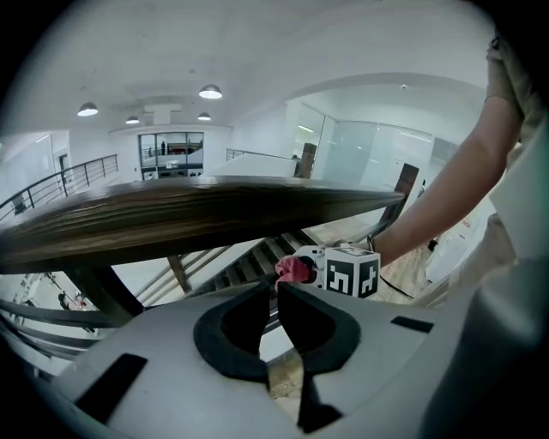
From the viewpoint of this photo, point (x=308, y=234) is 2.05 m away.
Between point (x=264, y=133) and point (x=391, y=158), the nearer to the camera turns out to be point (x=391, y=158).
Of the two, point (x=374, y=112) and point (x=194, y=169), the farther is point (x=194, y=169).
The distance of point (x=239, y=122) from point (x=194, y=169) is about 3.77 m.
Ranking point (x=231, y=255) and point (x=239, y=122) by depth, the farther comes out as point (x=239, y=122).
